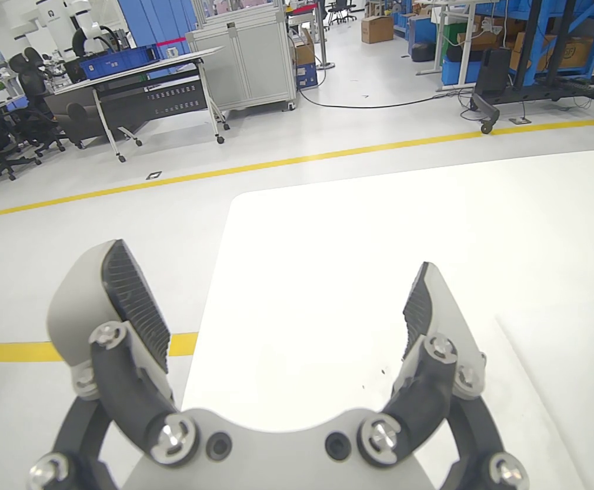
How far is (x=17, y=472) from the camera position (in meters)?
0.831

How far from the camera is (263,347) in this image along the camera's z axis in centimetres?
30.7

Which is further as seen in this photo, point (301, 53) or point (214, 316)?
point (301, 53)

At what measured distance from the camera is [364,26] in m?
5.062

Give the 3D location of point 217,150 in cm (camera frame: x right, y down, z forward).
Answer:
(-68.8, -82.5, 243.6)

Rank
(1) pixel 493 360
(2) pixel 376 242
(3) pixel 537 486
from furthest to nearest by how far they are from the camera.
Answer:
1. (2) pixel 376 242
2. (1) pixel 493 360
3. (3) pixel 537 486

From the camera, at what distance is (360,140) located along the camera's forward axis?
2192mm

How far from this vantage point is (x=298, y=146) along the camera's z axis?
89.41 inches

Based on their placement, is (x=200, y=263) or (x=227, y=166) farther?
(x=227, y=166)

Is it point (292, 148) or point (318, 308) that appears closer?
point (318, 308)

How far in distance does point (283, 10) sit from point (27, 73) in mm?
2759

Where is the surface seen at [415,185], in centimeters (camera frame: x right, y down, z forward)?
(19.8, -9.9, 47.9)

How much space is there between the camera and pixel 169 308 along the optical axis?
4.157 feet

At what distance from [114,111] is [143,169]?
625 mm

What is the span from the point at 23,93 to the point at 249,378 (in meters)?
4.792

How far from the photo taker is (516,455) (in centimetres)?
21.2

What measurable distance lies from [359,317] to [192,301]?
44.23 inches

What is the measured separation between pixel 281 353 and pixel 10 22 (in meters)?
7.489

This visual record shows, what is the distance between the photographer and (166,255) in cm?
153.3

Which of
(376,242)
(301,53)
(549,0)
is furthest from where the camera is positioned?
(301,53)

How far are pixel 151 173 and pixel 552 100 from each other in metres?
3.352

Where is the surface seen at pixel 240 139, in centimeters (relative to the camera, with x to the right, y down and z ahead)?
(-50.6, -95.3, 253.2)

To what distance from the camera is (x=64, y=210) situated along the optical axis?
2.090m
